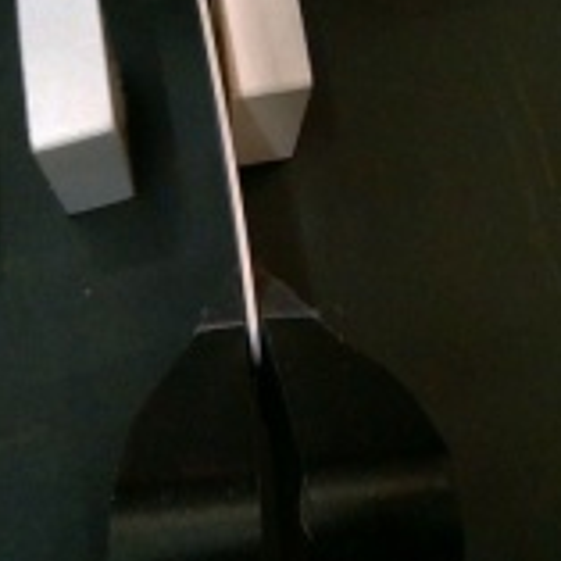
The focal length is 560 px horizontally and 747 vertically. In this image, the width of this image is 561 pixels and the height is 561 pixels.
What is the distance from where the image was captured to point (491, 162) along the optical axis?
0.514ft

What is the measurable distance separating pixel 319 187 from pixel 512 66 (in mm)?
63

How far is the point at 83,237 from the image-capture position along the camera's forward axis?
0.14 meters

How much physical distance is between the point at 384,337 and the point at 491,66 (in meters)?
0.07

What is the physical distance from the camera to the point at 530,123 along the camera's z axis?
16.0cm

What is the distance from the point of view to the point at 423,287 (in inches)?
5.87

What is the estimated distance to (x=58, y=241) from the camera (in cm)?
14.3

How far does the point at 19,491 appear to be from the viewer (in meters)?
0.13

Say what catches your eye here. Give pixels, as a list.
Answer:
- thin knife [219, 73]

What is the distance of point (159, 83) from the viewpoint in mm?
154

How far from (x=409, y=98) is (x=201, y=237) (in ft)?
0.21

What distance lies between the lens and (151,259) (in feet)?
0.47

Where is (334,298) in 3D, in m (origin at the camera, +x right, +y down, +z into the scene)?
(0.014, 0.003, 0.146)

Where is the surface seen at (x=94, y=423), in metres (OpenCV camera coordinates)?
(-0.046, 0.026, 0.136)

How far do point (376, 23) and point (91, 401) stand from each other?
0.362 ft
